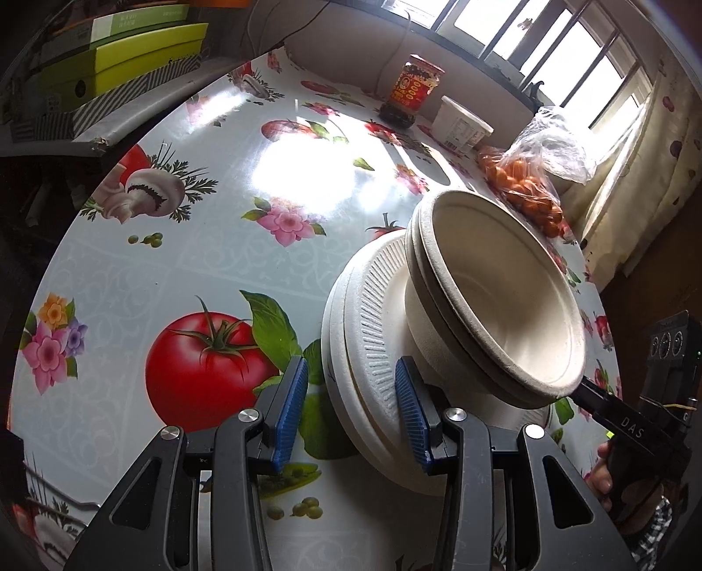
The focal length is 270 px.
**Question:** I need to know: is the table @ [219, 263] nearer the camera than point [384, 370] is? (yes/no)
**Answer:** No

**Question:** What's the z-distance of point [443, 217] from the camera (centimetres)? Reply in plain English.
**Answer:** Measured from the camera, point [443, 217] is 14.2 centimetres away.

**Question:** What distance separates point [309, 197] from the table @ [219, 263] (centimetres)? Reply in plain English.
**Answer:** The direct distance between point [309, 197] and the table @ [219, 263] works out to 9.4 centimetres.

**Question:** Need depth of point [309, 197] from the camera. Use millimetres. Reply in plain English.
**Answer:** In camera coordinates, point [309, 197] has a depth of 203 millimetres.

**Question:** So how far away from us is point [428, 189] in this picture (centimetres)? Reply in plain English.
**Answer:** Point [428, 189] lies at roughly 29.4 centimetres from the camera.

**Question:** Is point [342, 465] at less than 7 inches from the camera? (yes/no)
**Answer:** Yes

